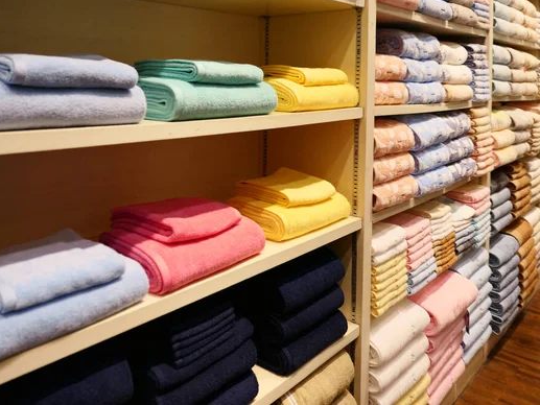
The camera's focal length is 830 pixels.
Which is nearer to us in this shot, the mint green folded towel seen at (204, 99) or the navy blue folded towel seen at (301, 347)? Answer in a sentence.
Comparing the mint green folded towel seen at (204, 99) and the navy blue folded towel seen at (301, 347), the smaller distance from the camera belongs to the mint green folded towel.
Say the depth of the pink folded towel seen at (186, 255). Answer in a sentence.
The distance from the camera to the pink folded towel seen at (186, 255) is 1.65 metres.
